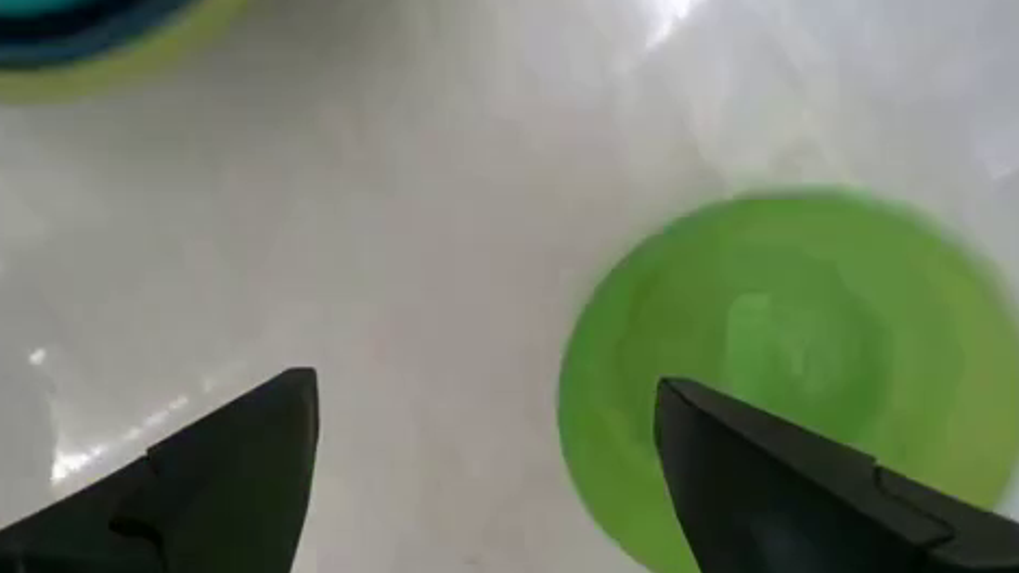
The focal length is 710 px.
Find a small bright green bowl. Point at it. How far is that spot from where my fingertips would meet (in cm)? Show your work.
Where the fingertips would meet: pixel (489, 401), depth ~ 10.9 cm
Small bright green bowl: pixel (803, 376), depth ~ 20.5 cm
Ahead = object depth - fingertip depth = 20.5 - 10.9 = 9.6 cm
Right of the fingertips ~ 10.1 cm
Down from the fingertips ~ 0.9 cm
Straight-line distance = sqrt(ahead**2 + right**2 + down**2) = sqrt(9.6**2 + 10.1**2 + 0.9**2) = 14.0 cm
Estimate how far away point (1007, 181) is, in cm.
18.6
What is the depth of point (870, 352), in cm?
20.1
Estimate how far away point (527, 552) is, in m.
0.231
